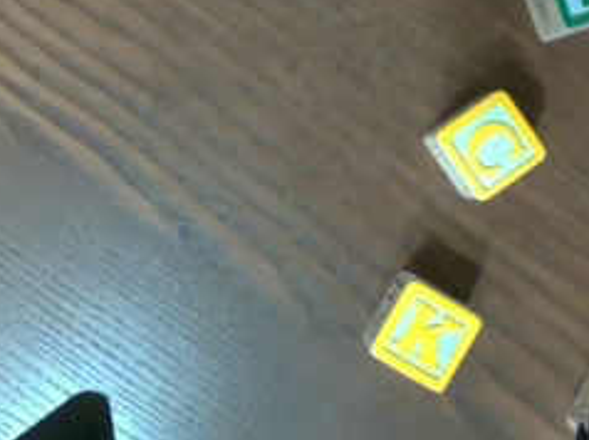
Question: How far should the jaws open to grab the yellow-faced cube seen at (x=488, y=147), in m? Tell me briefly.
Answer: The width across the yellow-faced cube seen at (x=488, y=147) works out to 0.033 meters.

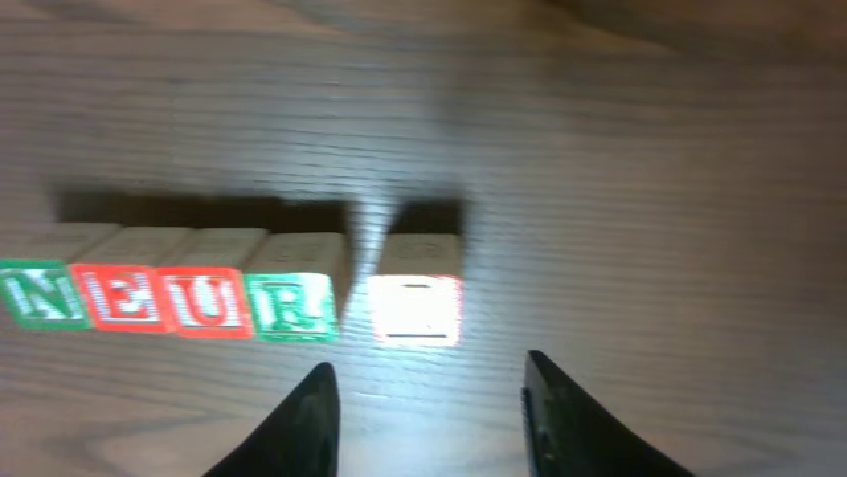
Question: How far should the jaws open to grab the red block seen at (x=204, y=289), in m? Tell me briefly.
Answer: The width across the red block seen at (x=204, y=289) works out to 0.028 meters.

